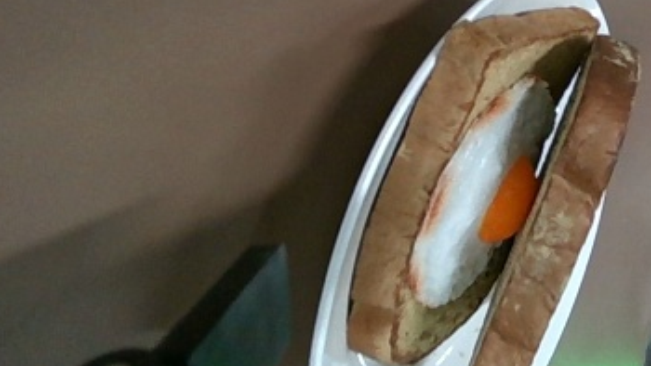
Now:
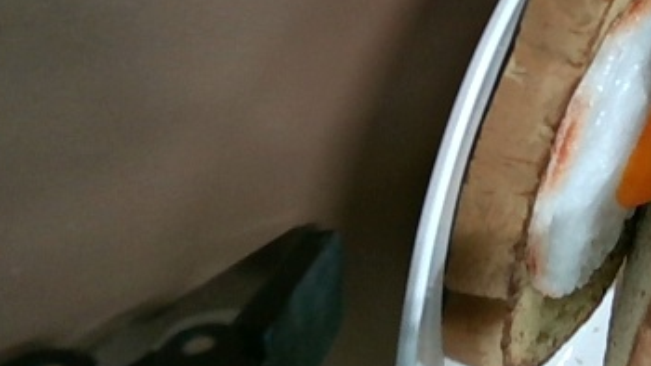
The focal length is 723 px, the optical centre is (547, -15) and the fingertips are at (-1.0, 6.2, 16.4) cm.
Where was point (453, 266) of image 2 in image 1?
[356, 285]
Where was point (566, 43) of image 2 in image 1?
[439, 136]
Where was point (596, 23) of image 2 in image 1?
[459, 125]
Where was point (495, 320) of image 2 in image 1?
[386, 324]
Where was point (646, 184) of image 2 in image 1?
[500, 228]
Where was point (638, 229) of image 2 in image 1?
[508, 254]
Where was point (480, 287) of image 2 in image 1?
[376, 300]
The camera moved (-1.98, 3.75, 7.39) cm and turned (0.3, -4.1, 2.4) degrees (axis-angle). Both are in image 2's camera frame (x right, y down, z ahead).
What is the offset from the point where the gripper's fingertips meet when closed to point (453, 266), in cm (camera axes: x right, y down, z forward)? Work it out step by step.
In image 1: (356, 285)
Lens distortion: small
Corrected for the turn = (356, 285) rotated by (-0.3, 4.1, -2.4) degrees = (423, 291)
Disparity in x = 423 − 453 = -30 px
Pixels from centre = 423 − 547 = -124 px
Depth = (focal length × move right − pixels from centre × move ahead) / disparity = (723 × (-1.98) − (-124) × 7.39) / (-30) = (-1431.54 − (-916.36)) / (-30) = -515.18 / (-30) = 17.2 cm
Right of the camera = (x − centre x) × depth / focal length = (453 − 547) × 17.2 / 723 = -2.2 cm
Down from the camera = (y − centre y) × depth / focal length = (266 − (-15)) × 17.2 / 723 = 6.7 cm
From the fingertips = (right, down, depth) − fingertips = (-2.2, 6.7, 17.2) − (-1.0, 6.2, 16.4) = (-1.2, 0.5, 0.8) cm
Would closing now pinch that exact spot? maybe
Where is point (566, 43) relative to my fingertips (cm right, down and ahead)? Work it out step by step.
In image 1: (439, 136)
Lens distortion: small
Corrected for the turn = (439, 136) rotated by (-0.3, 4.1, -2.4) degrees = (498, 142)
Disparity in y = 142 − 43 = 99 px
Pixels from centre = 142 − (-15) = 157 px
Depth = (focal length × move down − pixels from centre × move ahead) / disparity = (723 × 3.75 − 157 × 7.39) / 99 = (2711.25 − 1160.23) / 99 = 1551.02 / 99 = 15.7 cm
Right of the camera = (x − centre x) × depth / focal length = (566 − 547) × 15.7 / 723 = 0.4 cm
Down from the camera = (y − centre y) × depth / focal length = (43 − (-15)) × 15.7 / 723 = 1.3 cm
From the fingertips = (right, down, depth) − fingertips = (0.4, 1.3, 15.7) − (-1.0, 6.2, 16.4) = (1.4, -4.9, -0.7) cm
Would closing now pinch that exact spot? no
